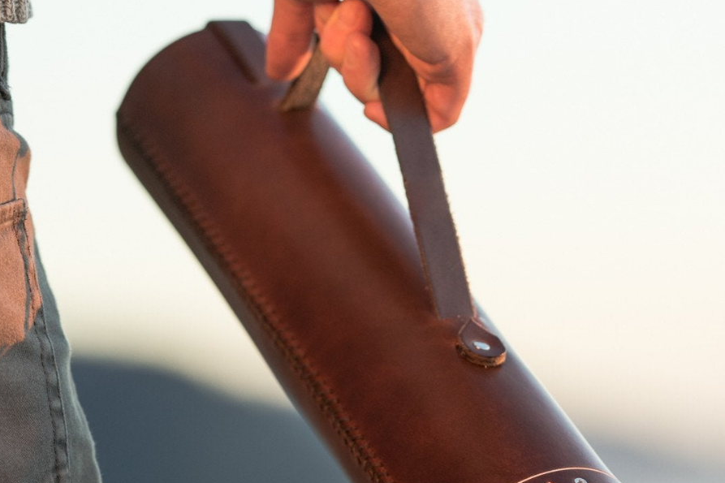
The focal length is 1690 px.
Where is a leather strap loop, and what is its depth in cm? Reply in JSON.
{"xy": [416, 193], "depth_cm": 90.8}
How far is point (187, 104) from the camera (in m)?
1.062
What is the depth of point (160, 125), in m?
1.070
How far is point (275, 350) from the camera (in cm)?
95.6
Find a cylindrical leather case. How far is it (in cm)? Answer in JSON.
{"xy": [386, 359], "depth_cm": 89.4}
